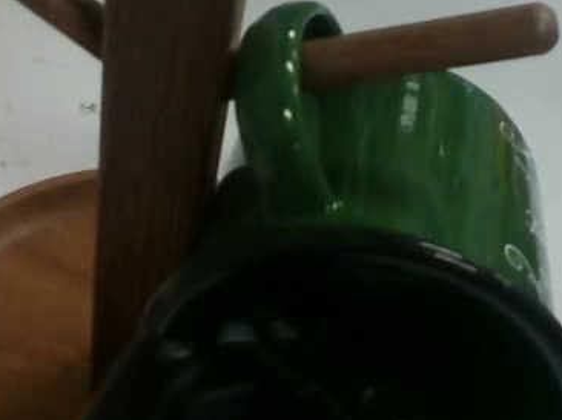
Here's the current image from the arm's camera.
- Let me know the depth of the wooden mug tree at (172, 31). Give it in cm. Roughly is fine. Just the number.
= 17
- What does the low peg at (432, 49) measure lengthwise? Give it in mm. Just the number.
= 48
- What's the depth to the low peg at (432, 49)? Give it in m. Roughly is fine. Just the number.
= 0.17
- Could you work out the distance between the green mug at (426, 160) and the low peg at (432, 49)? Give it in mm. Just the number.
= 28
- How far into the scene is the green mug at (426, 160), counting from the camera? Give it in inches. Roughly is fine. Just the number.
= 7
